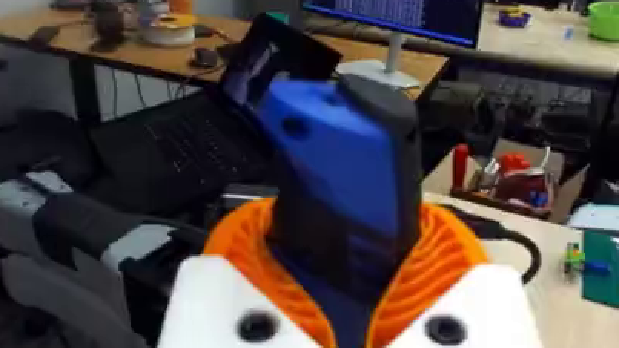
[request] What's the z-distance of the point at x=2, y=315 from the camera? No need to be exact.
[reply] Around 188cm.
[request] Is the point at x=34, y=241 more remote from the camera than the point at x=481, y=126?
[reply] No
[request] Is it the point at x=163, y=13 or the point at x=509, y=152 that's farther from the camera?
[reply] The point at x=163, y=13 is further away.
